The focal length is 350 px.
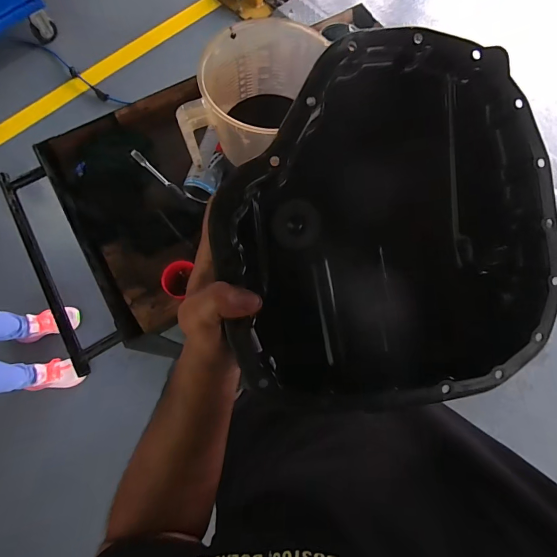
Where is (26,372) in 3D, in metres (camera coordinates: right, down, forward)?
(-0.858, 0.312, 1.194)

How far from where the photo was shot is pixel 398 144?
0.998ft

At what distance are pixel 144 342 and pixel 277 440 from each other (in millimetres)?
354

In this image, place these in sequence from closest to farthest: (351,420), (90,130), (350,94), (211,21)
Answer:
(350,94), (351,420), (90,130), (211,21)

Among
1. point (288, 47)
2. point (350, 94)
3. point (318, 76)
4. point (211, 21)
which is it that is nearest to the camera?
point (318, 76)

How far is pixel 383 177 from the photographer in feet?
1.02

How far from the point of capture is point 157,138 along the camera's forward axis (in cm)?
72.0

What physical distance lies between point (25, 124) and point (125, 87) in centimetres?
55.9

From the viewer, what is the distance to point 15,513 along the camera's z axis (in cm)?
140.3

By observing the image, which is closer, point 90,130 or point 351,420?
point 351,420

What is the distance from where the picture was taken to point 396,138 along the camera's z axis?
0.30 m

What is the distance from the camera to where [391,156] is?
30.7 centimetres

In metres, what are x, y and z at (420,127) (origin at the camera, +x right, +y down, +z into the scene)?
(0.122, -0.132, 0.298)

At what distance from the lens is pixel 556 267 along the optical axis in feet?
1.00

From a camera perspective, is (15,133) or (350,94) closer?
(350,94)

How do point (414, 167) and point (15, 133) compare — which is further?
point (15, 133)

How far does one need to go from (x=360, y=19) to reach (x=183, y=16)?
5.257 feet

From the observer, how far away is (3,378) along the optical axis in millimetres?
1100

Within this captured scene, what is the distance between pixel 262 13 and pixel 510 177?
7.084ft

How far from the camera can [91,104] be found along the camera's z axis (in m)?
1.75

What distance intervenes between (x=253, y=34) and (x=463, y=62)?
359mm

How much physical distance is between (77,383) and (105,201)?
3.423 ft

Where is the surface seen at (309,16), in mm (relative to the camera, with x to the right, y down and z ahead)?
(170, -1475, 1877)
